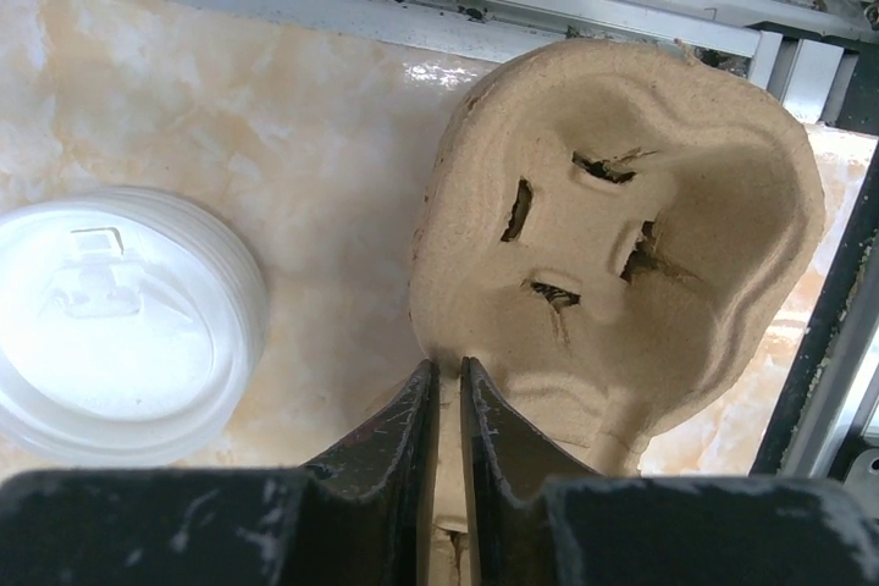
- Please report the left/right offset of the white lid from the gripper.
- left: 0.113 m
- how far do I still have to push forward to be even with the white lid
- roughly 0.031 m
